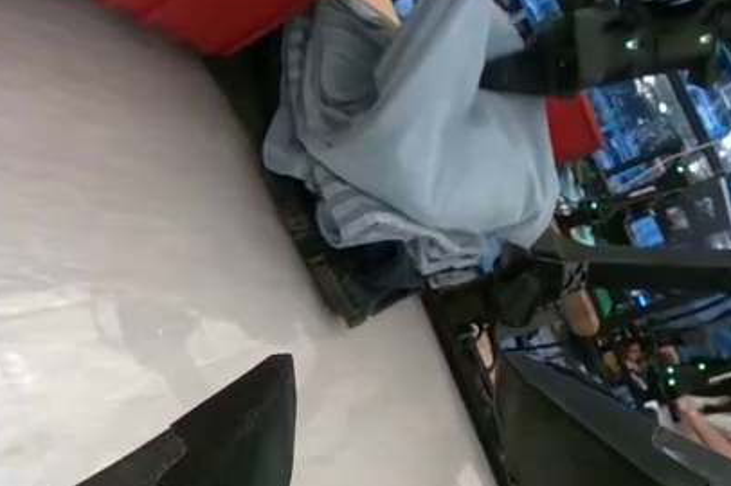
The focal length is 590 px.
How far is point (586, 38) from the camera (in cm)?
44.4
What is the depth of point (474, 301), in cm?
65.5
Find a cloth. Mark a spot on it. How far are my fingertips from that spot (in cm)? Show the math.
Where the fingertips would meet: pixel (393, 382), depth ~ 11.0 cm
Cloth: pixel (416, 150), depth ~ 42.4 cm
Forward = object depth - fingertip depth = 42.4 - 11.0 = 31.4 cm
Right of the fingertips ~ 4.6 cm
Down from the fingertips ~ -11.4 cm
Straight-line distance = sqrt(forward**2 + right**2 + down**2) = sqrt(31.4**2 + 4.6**2 + (-11.4)**2) = 33.7 cm
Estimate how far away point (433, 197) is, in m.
0.442
